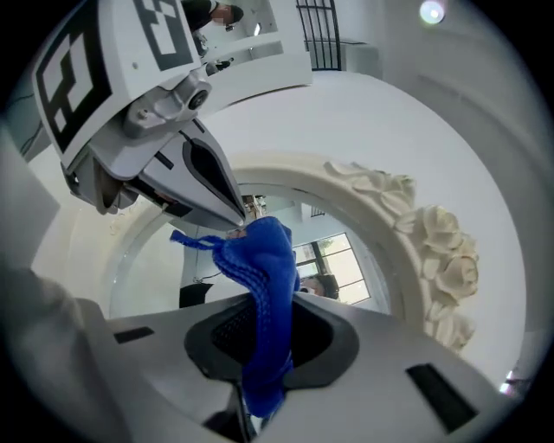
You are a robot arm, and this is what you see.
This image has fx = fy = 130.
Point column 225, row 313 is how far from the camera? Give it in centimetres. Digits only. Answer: 6.1
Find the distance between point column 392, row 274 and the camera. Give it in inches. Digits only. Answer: 4.4
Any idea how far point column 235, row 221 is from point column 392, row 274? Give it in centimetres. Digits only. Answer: 17.7
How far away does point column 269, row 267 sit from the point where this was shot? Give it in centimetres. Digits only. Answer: 9.2
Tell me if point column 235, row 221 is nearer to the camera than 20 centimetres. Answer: Yes
